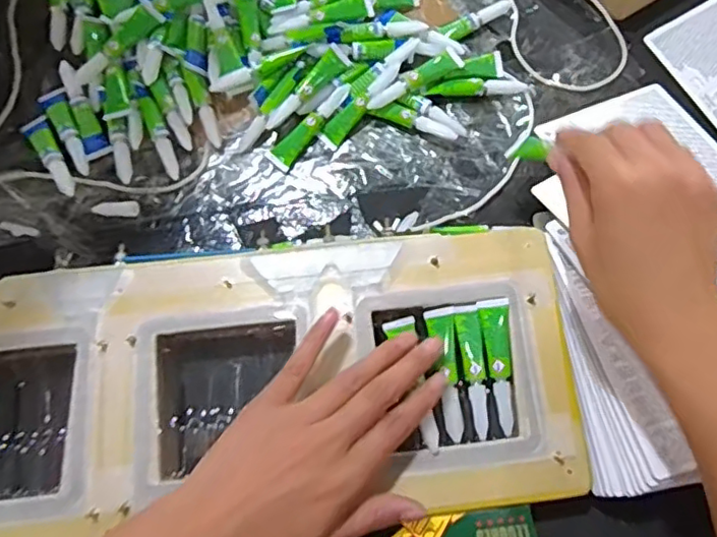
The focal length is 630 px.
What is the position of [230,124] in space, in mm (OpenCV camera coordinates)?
(-97, -112, 489)

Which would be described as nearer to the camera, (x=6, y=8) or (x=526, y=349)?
(x=526, y=349)

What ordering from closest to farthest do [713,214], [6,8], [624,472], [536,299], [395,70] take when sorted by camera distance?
[713,214] < [624,472] < [536,299] < [395,70] < [6,8]

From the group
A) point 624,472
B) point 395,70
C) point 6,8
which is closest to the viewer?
point 624,472

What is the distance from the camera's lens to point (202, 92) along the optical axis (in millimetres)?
479

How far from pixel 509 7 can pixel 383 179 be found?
181 mm

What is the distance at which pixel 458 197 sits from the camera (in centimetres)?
46.1

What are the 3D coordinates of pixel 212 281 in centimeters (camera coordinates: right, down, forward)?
(-9.3, 0.7, 41.8)

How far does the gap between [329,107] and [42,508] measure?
1.029ft

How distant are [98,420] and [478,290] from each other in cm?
24.4

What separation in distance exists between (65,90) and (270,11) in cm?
16.6

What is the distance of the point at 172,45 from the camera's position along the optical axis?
488 millimetres

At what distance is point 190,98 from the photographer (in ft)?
1.567

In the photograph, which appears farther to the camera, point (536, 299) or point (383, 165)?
point (383, 165)

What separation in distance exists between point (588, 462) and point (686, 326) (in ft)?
0.407

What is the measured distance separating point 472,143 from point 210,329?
231mm

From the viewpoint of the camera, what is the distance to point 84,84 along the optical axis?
19.31 inches

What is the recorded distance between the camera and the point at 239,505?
33.5 centimetres

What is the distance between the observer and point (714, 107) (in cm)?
46.3

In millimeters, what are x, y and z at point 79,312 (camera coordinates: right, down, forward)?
(-174, 26, 420)

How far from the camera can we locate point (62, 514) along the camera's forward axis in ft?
1.279

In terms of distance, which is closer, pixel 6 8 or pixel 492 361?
pixel 492 361

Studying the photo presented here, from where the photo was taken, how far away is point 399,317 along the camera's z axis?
1.351 ft
